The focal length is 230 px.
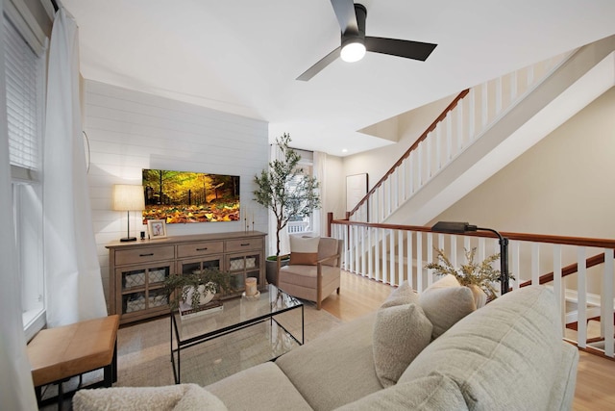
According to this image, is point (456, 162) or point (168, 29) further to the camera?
point (456, 162)

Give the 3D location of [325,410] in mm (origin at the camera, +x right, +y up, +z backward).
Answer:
(71, -812, -896)

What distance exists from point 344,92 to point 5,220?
2.81 metres

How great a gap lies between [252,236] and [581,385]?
311 cm

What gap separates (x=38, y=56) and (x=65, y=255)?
145 centimetres

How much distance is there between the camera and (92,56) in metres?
2.13

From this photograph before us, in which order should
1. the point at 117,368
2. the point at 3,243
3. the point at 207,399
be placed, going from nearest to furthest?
the point at 207,399 < the point at 3,243 < the point at 117,368

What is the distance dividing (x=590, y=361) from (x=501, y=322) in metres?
2.04

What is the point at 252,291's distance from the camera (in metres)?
2.07

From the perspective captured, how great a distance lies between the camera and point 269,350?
1769 millimetres

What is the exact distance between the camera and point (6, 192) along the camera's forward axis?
2.86 ft

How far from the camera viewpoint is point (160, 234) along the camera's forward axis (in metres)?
2.70

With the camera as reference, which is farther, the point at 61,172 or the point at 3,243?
the point at 61,172

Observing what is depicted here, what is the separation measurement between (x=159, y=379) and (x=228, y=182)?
7.61ft

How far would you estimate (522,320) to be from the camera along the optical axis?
2.47ft

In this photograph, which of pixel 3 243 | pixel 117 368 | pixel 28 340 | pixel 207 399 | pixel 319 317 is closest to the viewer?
pixel 207 399

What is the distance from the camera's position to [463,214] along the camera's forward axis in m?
4.26

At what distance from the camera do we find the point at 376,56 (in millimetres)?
2057

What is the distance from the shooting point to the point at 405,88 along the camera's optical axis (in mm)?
2564

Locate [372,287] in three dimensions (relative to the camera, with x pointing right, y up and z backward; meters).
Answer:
(0.98, -1.23, -3.40)

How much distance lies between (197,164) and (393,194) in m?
3.20

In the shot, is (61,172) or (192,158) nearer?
(61,172)

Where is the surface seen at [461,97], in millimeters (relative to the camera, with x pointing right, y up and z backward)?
(2176, 1519, -3188)
